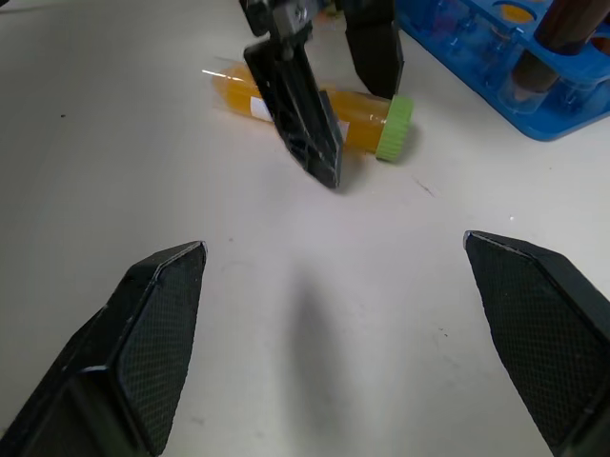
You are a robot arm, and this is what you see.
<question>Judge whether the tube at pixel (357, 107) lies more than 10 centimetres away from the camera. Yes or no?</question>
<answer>Yes</answer>
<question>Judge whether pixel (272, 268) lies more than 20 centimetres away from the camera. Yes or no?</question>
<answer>No</answer>
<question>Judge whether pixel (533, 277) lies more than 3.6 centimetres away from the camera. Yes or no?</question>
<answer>Yes</answer>
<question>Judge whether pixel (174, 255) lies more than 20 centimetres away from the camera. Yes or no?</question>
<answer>No</answer>
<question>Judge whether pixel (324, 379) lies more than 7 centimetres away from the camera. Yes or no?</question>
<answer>Yes</answer>
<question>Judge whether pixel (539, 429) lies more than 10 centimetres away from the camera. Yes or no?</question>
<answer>No</answer>
